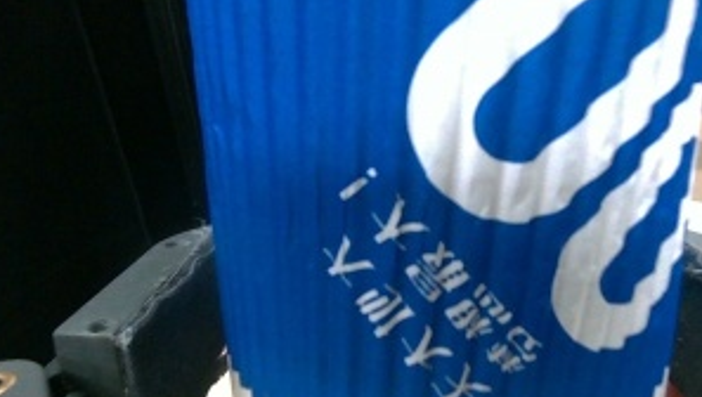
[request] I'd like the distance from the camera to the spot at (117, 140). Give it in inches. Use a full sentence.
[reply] The estimated depth of the spot at (117, 140) from the camera is 47.6 inches.
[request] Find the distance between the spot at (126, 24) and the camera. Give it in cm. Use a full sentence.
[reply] The distance from the camera to the spot at (126, 24) is 118.4 centimeters.
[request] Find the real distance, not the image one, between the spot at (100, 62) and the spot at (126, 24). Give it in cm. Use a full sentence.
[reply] The spot at (100, 62) and the spot at (126, 24) sit about 10.7 centimeters from each other.
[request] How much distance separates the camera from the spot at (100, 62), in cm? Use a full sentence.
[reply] The estimated depth of the spot at (100, 62) from the camera is 114.8 centimeters.
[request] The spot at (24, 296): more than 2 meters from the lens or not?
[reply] No.
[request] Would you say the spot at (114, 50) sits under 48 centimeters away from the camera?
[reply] No.
